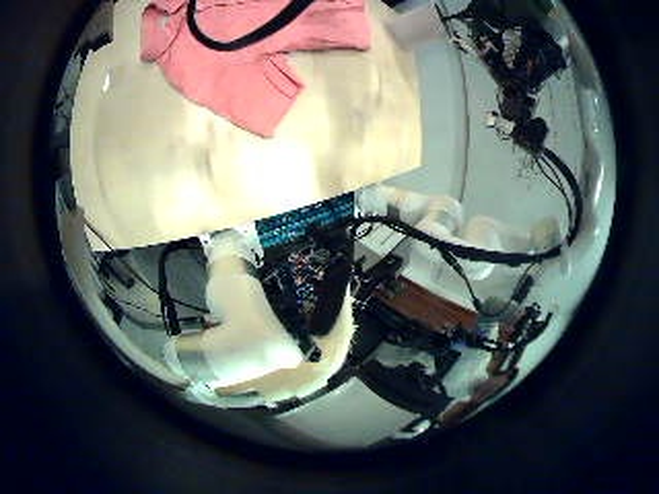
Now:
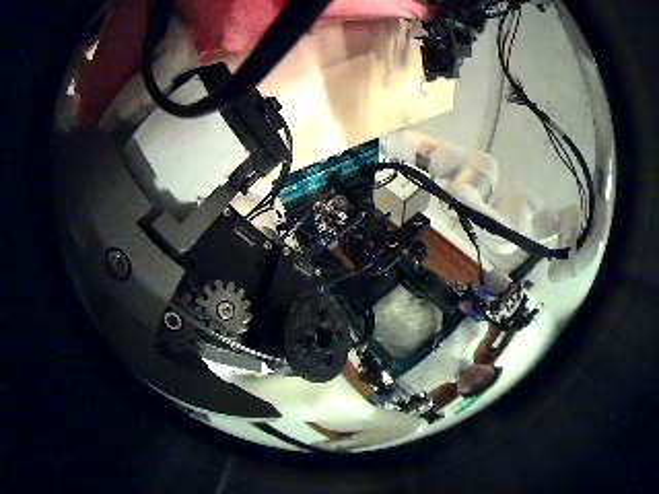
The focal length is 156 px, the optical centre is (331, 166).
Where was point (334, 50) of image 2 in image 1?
[319, 117]
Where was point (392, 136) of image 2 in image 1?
[365, 191]
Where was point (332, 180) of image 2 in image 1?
[311, 230]
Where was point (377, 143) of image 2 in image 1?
[353, 196]
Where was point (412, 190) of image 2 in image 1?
[392, 247]
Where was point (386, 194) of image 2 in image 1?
[365, 254]
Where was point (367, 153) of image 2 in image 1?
[343, 206]
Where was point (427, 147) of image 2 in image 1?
[396, 198]
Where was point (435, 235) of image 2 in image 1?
[420, 291]
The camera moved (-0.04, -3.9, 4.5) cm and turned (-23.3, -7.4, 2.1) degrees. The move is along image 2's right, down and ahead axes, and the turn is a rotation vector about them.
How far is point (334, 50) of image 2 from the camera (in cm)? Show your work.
Same point in image 1: (319, 117)
Lens distortion: too large to triangulate
Depth ~ 24.2 cm
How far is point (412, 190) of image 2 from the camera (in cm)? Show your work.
Same point in image 1: (392, 247)
Lens distortion: too large to triangulate
Depth ~ 114.1 cm
